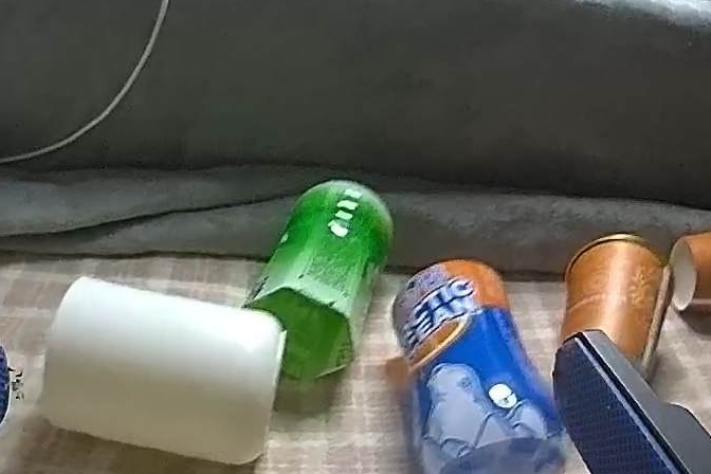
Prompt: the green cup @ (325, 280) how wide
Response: 5.8 cm.

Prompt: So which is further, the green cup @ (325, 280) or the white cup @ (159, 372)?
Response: The green cup.

